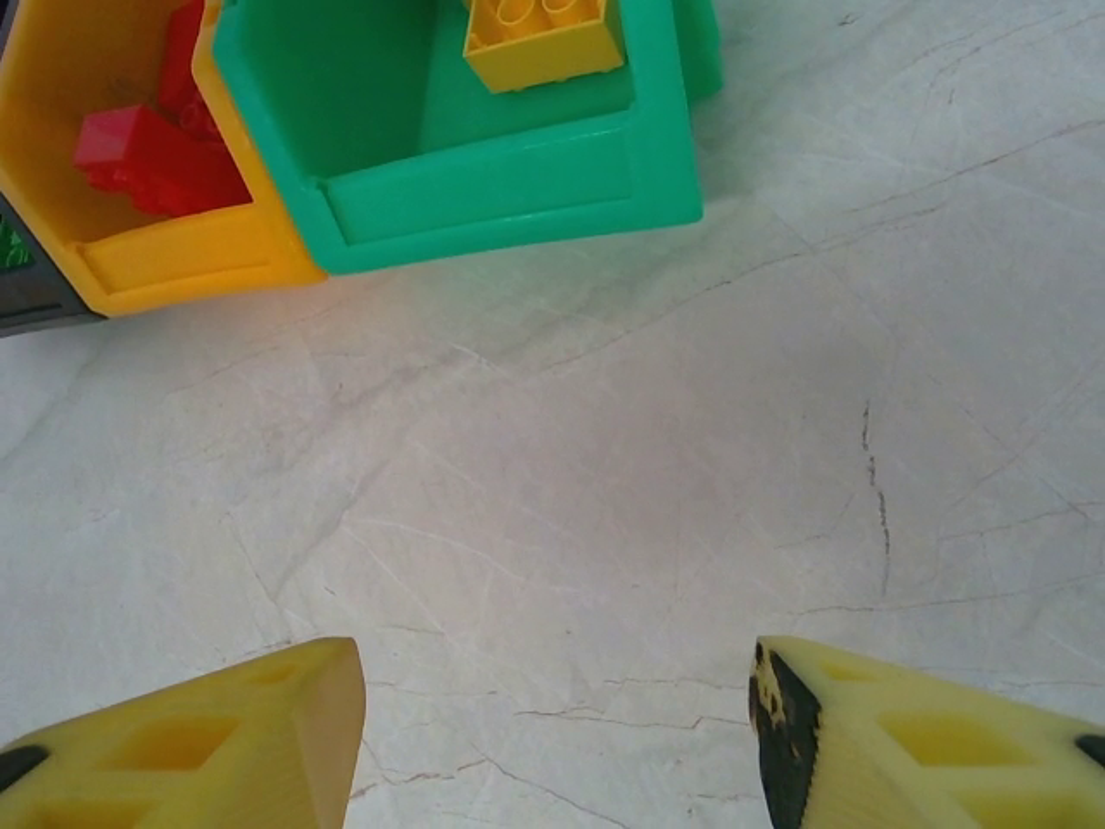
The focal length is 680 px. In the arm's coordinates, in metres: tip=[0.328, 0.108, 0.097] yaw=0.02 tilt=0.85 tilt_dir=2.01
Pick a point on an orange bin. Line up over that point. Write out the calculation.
Orange bin: pixel (82, 59)
Spot straight below the gripper: (703, 650)
Error right in the picture ≈ -0.206 m
Error up in the picture ≈ 0.216 m
Picture right, in the arm's axes = (cos(yaw), sin(yaw)) = (cos(0.02), sin(0.02)) = (1.000, 0.020)
Picture up, in the arm's axes = (-sin(yaw), cos(yaw)) = (-0.020, 1.000)
Move = error right × picture right + error up × picture up = -0.206 × (1.000, 0.020) + 0.216 × (-0.020, 1.000) = (-0.210, 0.212) m
Goal = tip + move = (0.328, 0.108) + (-0.210, 0.212) = (0.118, 0.320) m
Length of the move = √((-0.210)² + 0.212²) = 0.298 m
Already lined up (within 0.02 m)? 0.298 ≥ 0.02, so no
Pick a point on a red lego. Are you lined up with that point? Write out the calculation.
Red lego: pixel (135, 154)
Spot straight below the gripper: (703, 650)
Error right in the picture ≈ -0.155 m
Error up in the picture ≈ 0.153 m
Picture right, in the arm's axes = (cos(yaw), sin(yaw)) = (cos(0.02), sin(0.02)) = (1.000, 0.020)
Picture up, in the arm's axes = (-sin(yaw), cos(yaw)) = (-0.020, 1.000)
Move = error right × picture right + error up × picture up = -0.155 × (1.000, 0.020) + 0.153 × (-0.020, 1.000) = (-0.158, 0.150) m
Goal = tip + move = (0.328, 0.108) + (-0.158, 0.150) = (0.170, 0.258) m
Length of the move = √((-0.158)² + 0.150²) = 0.218 m
Lined up (within 0.02 m)? 0.218 ≥ 0.02, so no
